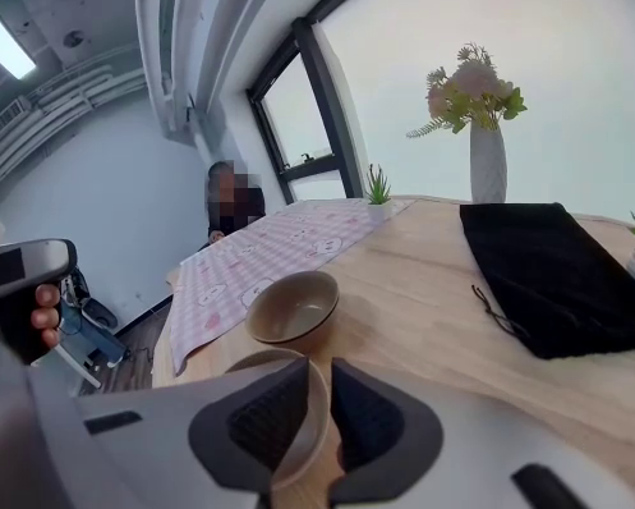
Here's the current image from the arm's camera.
Check: the spot at pixel (429, 274) nearer than 40 cm to camera?

yes

Estimate the distance from the camera to the spot at pixel (327, 166). Give it in cm. Use a full sentence.

In this image, the depth of the spot at pixel (327, 166) is roughly 131.3 cm.

Please tell me the depth of the spot at pixel (229, 253) as seen from the camera. Give it in cm. Use a full sentence.

The camera is separated from the spot at pixel (229, 253) by 66.8 cm.

